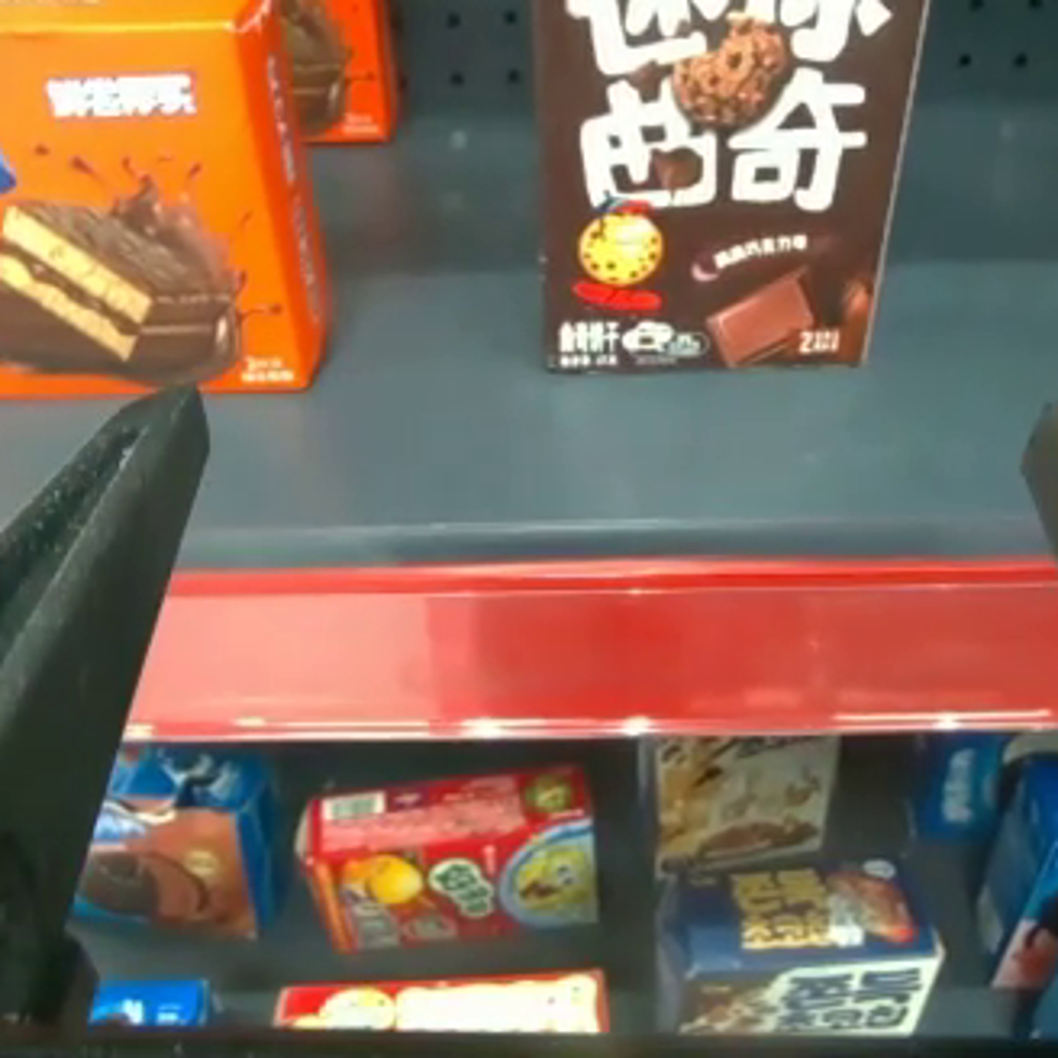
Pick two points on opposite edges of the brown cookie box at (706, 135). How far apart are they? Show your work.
Physical size ≈ 8.7 cm
Edges: (540, 135), (904, 135)
Apparent size = 904 - 540 = 364 px
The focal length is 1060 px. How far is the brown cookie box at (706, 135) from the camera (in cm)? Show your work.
Distance from the camera = focal length · physical size / apparent size = 1060 · 8.7 / 364 = 25.3 cm
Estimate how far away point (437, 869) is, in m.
0.583
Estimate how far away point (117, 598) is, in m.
0.101
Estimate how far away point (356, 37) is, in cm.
41.8
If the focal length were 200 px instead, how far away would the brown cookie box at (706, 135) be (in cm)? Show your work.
Distance from the camera = focal length · physical size / apparent size = 200 · 8.7 / 364 = 4.8 cm
